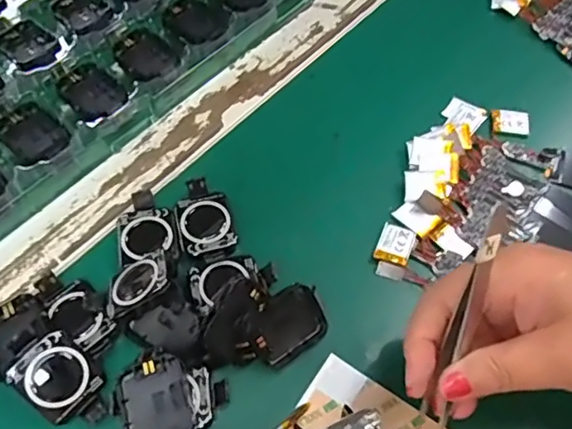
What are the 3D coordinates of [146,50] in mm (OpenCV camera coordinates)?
(-97, -113, 394)

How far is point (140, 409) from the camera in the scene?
0.27m

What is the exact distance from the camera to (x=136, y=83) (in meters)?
0.38

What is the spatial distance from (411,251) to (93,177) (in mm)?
200

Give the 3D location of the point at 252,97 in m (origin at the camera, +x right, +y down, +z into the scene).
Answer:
(-0.023, -0.081, 0.390)

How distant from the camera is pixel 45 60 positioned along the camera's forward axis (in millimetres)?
389

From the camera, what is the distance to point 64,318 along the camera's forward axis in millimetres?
299

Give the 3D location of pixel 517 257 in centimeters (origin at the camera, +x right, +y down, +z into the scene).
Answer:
(9.8, 1.8, 23.4)

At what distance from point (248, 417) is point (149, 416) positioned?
5.0 centimetres

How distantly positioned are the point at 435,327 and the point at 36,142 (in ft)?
0.87

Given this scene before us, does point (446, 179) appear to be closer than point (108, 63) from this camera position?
Yes

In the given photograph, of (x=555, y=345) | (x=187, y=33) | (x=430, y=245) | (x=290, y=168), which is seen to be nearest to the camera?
(x=555, y=345)

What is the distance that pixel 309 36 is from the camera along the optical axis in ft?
1.39

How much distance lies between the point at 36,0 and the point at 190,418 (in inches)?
12.76

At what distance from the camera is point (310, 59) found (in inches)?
16.12

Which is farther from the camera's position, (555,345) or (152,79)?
(152,79)

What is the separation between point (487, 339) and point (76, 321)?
21.3 cm

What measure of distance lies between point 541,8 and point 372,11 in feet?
0.44

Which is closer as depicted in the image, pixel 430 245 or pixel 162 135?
pixel 430 245

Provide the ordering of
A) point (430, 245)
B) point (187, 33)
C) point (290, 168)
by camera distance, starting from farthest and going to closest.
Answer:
point (187, 33) > point (290, 168) > point (430, 245)

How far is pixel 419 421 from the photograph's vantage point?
0.28 metres

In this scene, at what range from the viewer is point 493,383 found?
0.23 m

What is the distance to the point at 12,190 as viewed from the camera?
0.34 m
